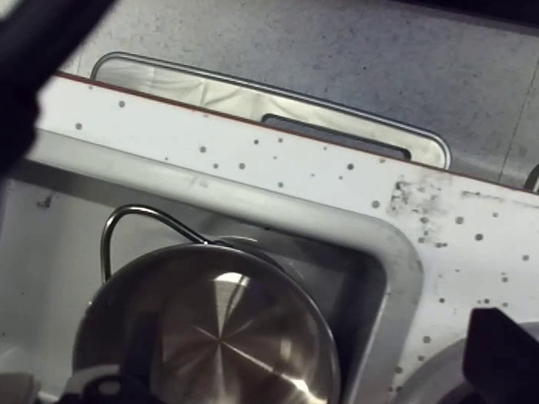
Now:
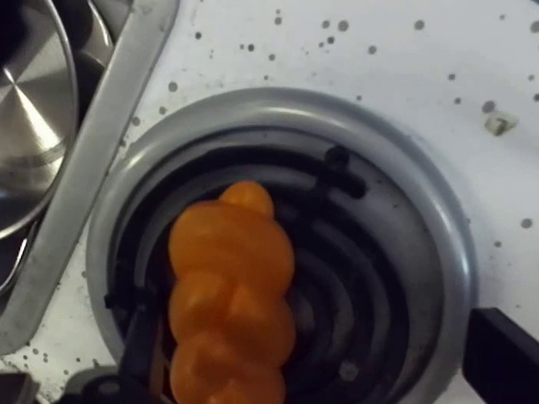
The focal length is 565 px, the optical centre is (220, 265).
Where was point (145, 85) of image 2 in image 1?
[404, 342]
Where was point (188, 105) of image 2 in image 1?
[442, 350]
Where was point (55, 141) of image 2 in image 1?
[324, 396]
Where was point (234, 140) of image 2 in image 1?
hidden
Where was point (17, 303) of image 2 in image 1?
out of view
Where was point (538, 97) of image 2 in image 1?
out of view
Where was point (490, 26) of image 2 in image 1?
out of view
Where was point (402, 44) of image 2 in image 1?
out of view
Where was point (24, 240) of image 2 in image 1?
out of view
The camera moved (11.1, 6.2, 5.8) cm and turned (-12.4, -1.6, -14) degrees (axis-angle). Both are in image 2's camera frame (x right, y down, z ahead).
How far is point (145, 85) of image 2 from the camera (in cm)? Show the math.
In image 1: (404, 342)
Lens distortion: small
Without the rotation = (404, 342) rotated by (12.4, 1.6, 14) degrees = (410, 264)
Disparity in x = 410 - 145 = 265 px
Pixels from centre = 410 - 220 = 190 px
Depth = (focal length * move right - pixels from centre * move ahead) / disparity = (565 * 11.1 - 190 * 5.8) / 265 = (6271.5 - 1102) / 265 = 5169.5 / 265 = 19.5 cm
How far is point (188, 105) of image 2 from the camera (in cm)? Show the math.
In image 1: (442, 350)
Lens distortion: small
Without the rotation = (442, 350) rotated by (12.4, 1.6, 14) degrees = (444, 281)
Disparity in x = 444 - 188 = 256 px
Pixels from centre = 444 - 220 = 224 px
Depth = (focal length * move right - pixels from centre * move ahead) / disparity = (565 * 11.1 - 224 * 5.8) / 256 = (6271.5 - 1299.2) / 256 = 4972.3 / 256 = 19.4 cm
